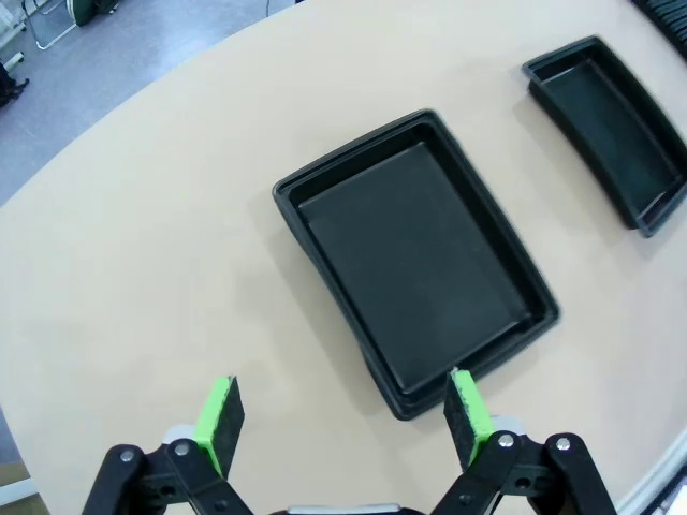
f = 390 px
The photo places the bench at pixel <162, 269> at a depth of 0.29 metres.
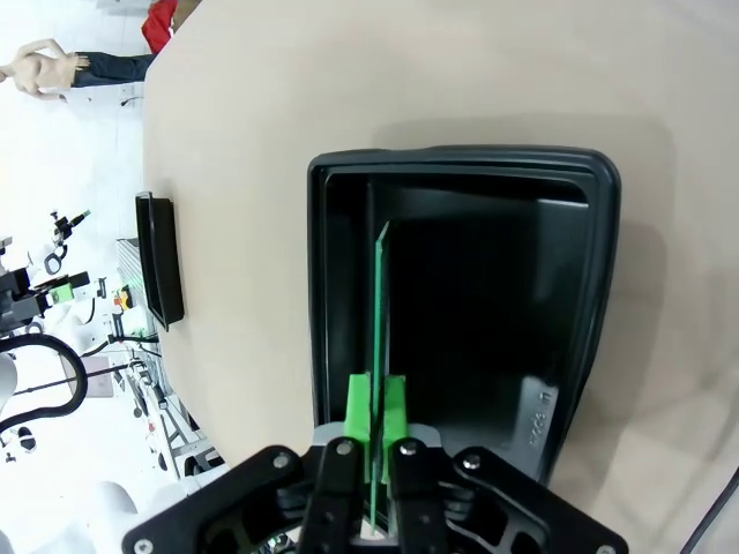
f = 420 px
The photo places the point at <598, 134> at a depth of 0.12 metres.
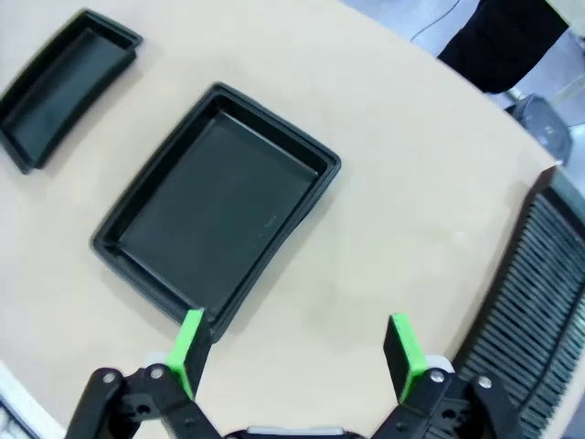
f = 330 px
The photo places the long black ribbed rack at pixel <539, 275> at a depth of 0.28 metres.
